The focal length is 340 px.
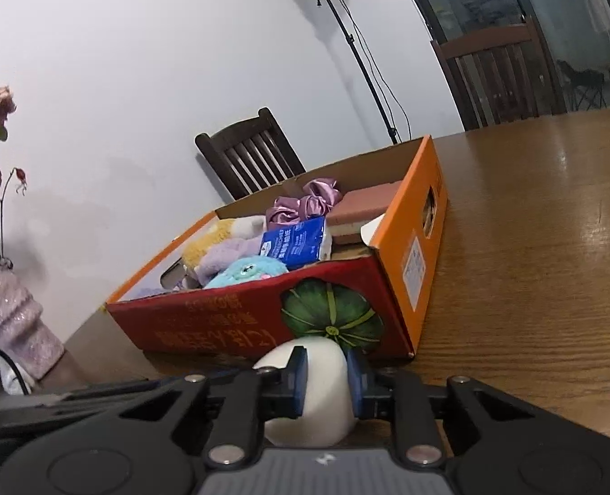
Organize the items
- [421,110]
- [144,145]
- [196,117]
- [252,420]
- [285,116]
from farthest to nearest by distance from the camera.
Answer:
[421,110] > [285,116] > [196,117] > [144,145] > [252,420]

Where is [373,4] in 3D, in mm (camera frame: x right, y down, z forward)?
(350, -1374, 1486)

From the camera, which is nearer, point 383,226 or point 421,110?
point 383,226

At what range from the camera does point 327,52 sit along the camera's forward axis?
1770mm

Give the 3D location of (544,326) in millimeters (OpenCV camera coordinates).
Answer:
(129, 40, 144)

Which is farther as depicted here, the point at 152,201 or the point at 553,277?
the point at 152,201

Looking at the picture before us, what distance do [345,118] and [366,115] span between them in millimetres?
182

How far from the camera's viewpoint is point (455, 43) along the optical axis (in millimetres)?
930

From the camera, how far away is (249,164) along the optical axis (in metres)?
1.10

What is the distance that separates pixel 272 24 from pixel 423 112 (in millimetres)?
958

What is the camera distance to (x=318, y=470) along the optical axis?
4.9 centimetres

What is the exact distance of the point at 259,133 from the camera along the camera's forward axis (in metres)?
1.19

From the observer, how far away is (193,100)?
1020mm

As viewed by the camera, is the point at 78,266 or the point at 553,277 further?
the point at 78,266

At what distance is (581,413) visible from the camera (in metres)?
0.09

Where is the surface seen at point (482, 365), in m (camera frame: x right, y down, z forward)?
(0.090, 0.059, 0.147)

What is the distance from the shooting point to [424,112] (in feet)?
5.68

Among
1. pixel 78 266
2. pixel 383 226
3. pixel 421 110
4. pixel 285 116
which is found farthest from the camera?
pixel 421 110

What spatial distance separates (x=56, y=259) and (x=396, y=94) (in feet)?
5.89

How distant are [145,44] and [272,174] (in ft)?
2.20

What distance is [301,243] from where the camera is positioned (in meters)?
0.30

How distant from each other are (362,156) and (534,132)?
11.50 inches

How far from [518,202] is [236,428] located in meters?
0.30
